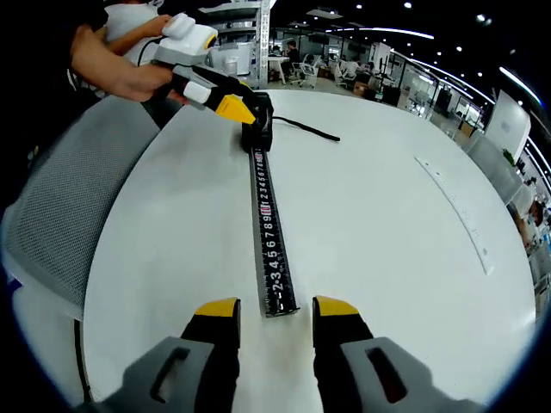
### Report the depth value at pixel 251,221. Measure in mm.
About 189 mm

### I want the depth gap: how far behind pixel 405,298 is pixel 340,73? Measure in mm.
About 3781 mm

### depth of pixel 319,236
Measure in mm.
About 182 mm

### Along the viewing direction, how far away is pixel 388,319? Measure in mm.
About 126 mm

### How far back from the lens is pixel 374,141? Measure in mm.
About 330 mm

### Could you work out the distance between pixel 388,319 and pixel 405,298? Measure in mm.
About 31 mm

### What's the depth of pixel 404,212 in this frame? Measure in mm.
About 208 mm

